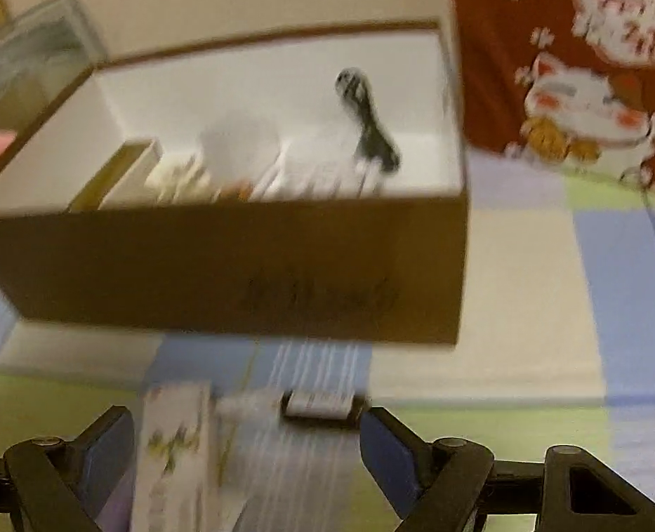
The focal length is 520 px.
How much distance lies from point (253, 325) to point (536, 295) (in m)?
0.190

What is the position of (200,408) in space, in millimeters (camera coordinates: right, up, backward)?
(-70, -80, -280)

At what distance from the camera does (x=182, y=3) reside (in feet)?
1.928

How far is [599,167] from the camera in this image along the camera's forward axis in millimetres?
401

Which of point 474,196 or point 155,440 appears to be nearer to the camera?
point 155,440

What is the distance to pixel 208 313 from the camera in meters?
0.327

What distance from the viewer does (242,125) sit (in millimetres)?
486

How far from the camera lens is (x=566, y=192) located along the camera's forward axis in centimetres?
40.5

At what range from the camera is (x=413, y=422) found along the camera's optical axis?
28.5 centimetres

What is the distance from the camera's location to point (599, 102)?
1.196 ft

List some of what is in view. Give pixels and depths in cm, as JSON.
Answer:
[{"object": "brown box", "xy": [220, 275], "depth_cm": 29.6}, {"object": "small black-and-white cylinder", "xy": [319, 405], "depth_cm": 27.8}, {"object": "white printed packet", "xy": [177, 480], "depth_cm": 24.3}]

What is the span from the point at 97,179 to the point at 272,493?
291 millimetres

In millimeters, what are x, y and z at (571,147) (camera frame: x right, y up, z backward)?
(209, 101, -403)

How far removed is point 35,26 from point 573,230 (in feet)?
2.099

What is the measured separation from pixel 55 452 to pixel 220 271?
0.692ft

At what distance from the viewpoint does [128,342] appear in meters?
0.354

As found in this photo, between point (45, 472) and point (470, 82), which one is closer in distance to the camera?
point (45, 472)

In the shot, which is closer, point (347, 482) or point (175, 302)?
point (347, 482)
